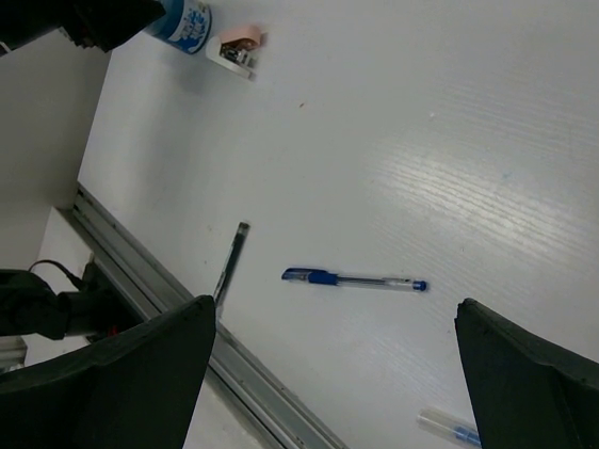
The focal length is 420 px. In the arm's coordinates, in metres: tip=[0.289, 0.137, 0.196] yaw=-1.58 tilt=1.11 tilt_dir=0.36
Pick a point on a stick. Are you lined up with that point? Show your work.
Stick: at (229, 259)
Going straight down, the gripper lands at: (491, 306)
Error right in the image ≈ -0.278 m
Error up in the image ≈ 0.048 m
Image right, in the arm's axes = (cos(yaw), sin(yaw)) = (cos(-1.58), sin(-1.58)) = (-0.009, -1.000)
Image up, in the arm's axes = (-sin(yaw), cos(yaw)) = (1.000, -0.009)
Move = error right * image right + error up * image up = -0.278 * (-0.009, -1.000) + 0.048 * (1.000, -0.009) = (0.051, 0.278) m
Goal = tip + move = (0.289, 0.137) + (0.051, 0.278) = (0.340, 0.415) m
Distance to move = sqrt(0.051^2 + 0.278^2) = 0.283 m
Lined up (within 0.02 m)? 0.283 >= 0.02, so no
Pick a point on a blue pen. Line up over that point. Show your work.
Blue pen: at (354, 281)
Going straight down, the gripper lands at: (491, 306)
Error right in the image ≈ -0.115 m
Error up in the image ≈ 0.021 m
Image right, in the arm's axes = (cos(yaw), sin(yaw)) = (cos(-1.58), sin(-1.58)) = (-0.009, -1.000)
Image up, in the arm's axes = (-sin(yaw), cos(yaw)) = (1.000, -0.009)
Move = error right * image right + error up * image up = -0.115 * (-0.009, -1.000) + 0.021 * (1.000, -0.009) = (0.022, 0.115) m
Goal = tip + move = (0.289, 0.137) + (0.022, 0.115) = (0.311, 0.252) m
Distance to move = sqrt(0.022^2 + 0.115^2) = 0.117 m
Lined up to begin with (within 0.02 m)? 0.117 >= 0.02, so no
